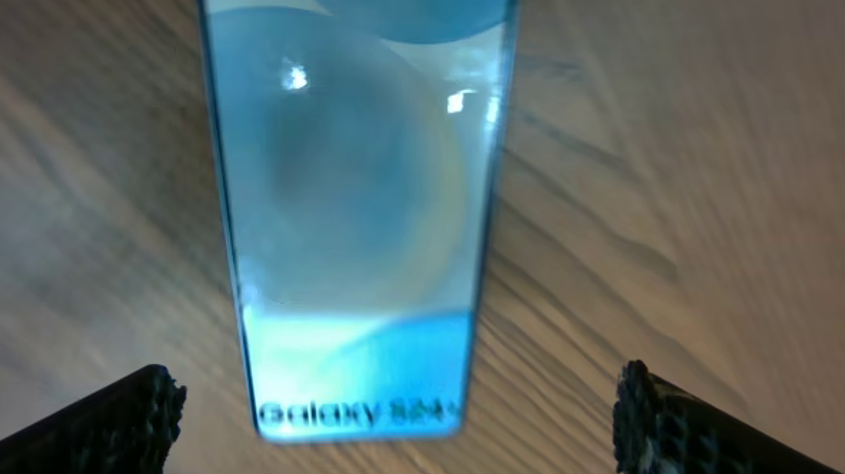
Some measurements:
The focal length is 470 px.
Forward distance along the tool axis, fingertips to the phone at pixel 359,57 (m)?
0.048m more.
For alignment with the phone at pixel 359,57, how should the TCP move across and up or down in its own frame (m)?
Move 0.010m to the left and 0.060m up.
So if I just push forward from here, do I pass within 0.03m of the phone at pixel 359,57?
no
